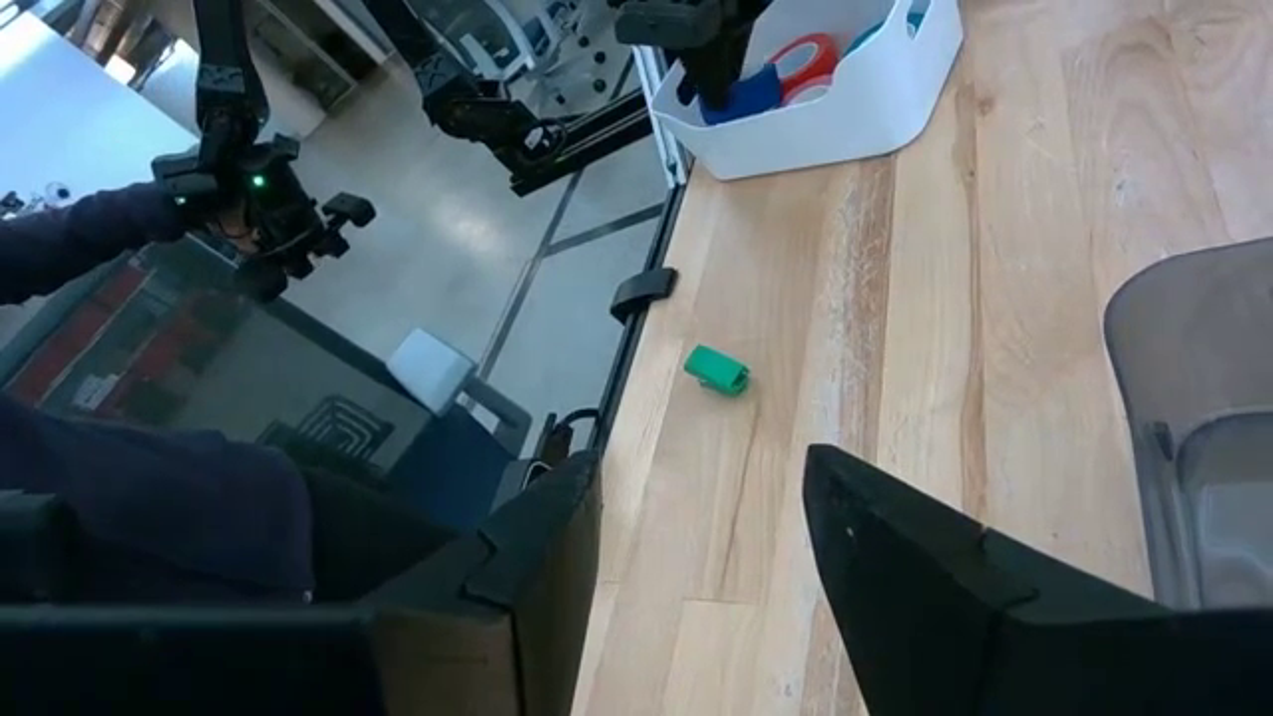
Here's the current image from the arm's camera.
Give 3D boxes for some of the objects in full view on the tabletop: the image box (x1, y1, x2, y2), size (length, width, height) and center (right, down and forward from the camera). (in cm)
green plastic block: [684, 346, 750, 396], [3.0, 2.3, 2.2], [5.0, 1.0, 38.6] cm

